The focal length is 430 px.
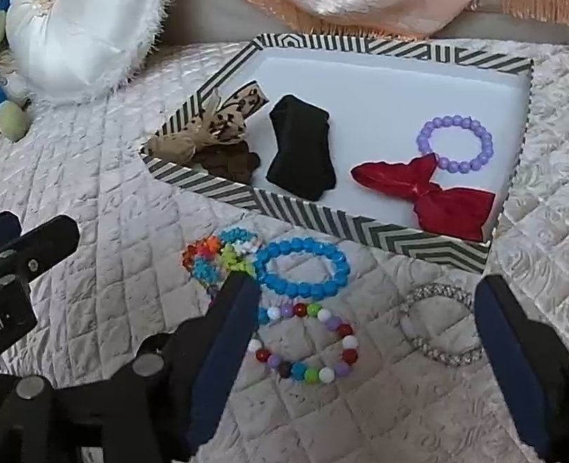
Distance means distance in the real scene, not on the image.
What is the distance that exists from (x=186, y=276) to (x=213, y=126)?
123 millimetres

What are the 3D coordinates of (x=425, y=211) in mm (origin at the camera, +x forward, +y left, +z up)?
(262, -89, 12)

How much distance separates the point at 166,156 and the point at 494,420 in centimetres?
33.9

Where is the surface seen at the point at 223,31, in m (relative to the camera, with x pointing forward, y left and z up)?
(0.643, 0.110, 0.321)

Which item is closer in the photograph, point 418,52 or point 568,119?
point 568,119

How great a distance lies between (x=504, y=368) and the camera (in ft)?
0.284

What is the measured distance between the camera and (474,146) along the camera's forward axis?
328mm

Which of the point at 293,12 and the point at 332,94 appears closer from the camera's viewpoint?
the point at 332,94

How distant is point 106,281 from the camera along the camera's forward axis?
35.3 centimetres

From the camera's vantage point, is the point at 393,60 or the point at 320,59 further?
the point at 320,59

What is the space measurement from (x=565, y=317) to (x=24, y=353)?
43.9 centimetres

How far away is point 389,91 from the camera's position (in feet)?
1.331

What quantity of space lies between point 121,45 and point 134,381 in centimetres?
58.0

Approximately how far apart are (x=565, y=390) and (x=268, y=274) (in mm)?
250

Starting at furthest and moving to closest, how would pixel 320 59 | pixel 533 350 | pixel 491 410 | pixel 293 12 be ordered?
pixel 293 12, pixel 320 59, pixel 491 410, pixel 533 350

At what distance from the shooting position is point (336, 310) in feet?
0.920

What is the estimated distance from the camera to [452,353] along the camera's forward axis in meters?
0.233

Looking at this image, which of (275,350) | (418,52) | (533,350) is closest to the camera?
(533,350)

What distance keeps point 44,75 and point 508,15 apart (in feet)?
2.232

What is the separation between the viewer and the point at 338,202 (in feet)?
1.096

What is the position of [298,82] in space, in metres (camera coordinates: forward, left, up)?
(0.459, -0.013, 0.165)

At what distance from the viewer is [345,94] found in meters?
0.419

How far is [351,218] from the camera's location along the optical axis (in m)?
0.281
